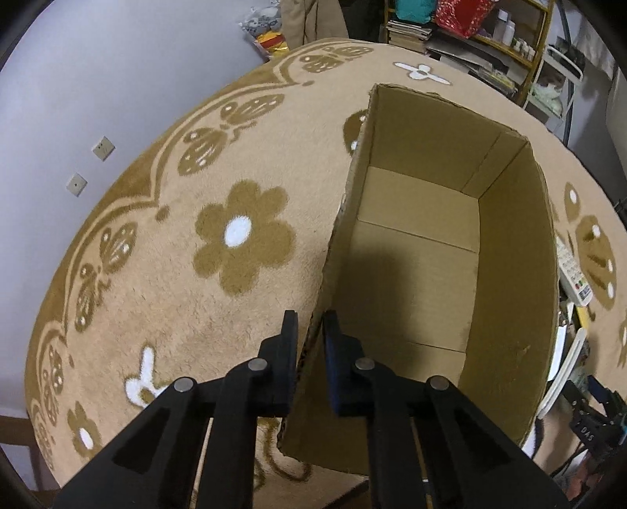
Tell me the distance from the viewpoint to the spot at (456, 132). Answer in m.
about 0.155 metres
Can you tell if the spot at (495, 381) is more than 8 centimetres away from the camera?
yep
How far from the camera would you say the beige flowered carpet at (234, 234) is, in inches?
about 9.2 inches
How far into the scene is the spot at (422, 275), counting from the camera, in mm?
about 200 millimetres
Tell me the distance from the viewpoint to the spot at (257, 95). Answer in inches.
about 13.1 inches
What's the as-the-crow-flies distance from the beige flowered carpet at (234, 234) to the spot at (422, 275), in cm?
about 18.3 centimetres
